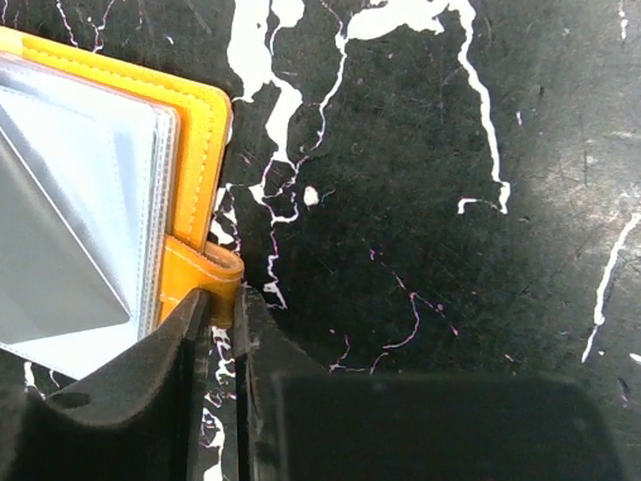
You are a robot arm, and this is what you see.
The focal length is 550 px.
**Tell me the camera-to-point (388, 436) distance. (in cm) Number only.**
3.3

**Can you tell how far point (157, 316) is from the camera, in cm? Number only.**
15.1

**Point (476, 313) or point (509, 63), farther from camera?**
point (476, 313)

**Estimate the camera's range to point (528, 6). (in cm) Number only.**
10.7

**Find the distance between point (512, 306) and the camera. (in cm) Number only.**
13.0

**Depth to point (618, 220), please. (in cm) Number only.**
11.7

